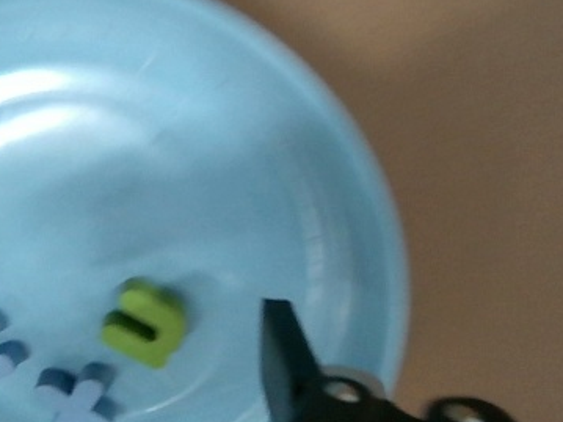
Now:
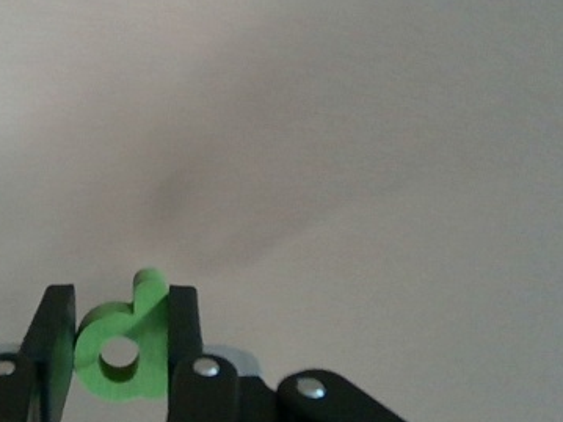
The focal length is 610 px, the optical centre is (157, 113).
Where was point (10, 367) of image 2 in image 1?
on the gripper
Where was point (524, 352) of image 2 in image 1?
out of view
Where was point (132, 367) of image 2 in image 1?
moved
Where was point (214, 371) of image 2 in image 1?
on the gripper
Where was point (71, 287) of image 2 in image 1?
on the gripper
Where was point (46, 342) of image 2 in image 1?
on the gripper
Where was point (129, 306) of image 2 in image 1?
moved
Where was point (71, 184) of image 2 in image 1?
out of view
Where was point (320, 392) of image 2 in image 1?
on the gripper
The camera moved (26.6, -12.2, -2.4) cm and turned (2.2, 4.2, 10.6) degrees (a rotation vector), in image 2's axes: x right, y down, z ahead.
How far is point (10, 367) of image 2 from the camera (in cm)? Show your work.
Match in image 1: it moves with the camera, so can't triangulate
Depth ≈ 11.7 cm
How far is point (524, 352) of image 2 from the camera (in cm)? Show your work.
Match in image 1: out of view, so can't triangulate
Depth ≈ 20.9 cm
